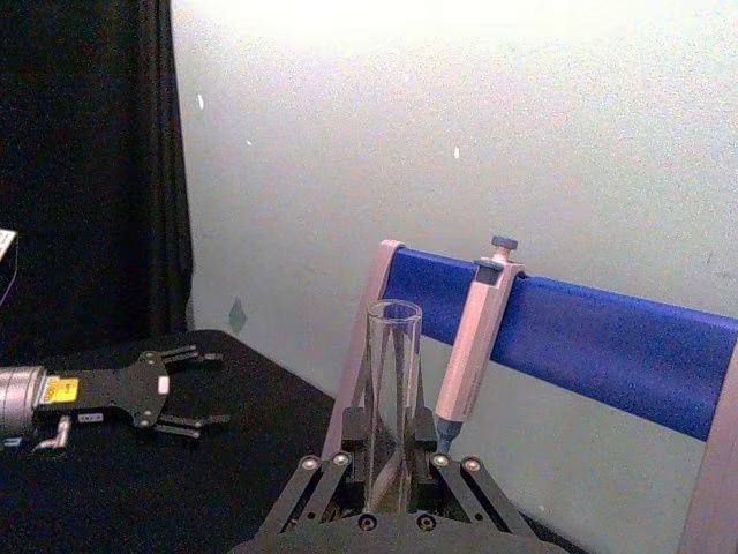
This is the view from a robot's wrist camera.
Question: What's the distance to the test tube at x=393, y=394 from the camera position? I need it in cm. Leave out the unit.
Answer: 13.5

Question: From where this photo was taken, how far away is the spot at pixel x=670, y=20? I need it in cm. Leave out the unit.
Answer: 33.3

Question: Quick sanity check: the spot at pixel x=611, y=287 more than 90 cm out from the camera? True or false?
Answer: false

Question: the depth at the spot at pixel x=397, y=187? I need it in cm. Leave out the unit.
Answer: 54.9

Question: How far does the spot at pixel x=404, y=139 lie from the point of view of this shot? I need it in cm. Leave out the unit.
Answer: 53.2

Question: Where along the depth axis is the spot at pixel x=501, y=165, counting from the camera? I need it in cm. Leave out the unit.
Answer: 44.7

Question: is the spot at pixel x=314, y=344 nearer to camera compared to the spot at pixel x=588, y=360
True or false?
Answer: false

